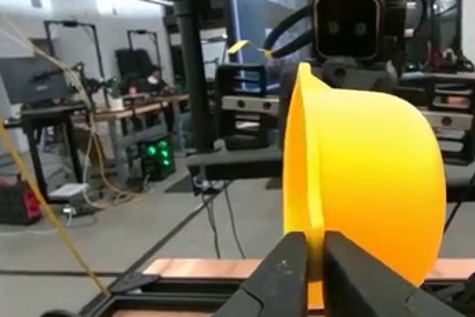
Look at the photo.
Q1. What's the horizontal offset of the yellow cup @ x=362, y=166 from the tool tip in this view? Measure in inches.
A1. Right 0.7 inches.

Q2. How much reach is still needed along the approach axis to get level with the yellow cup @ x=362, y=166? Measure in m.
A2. 0.034 metres.

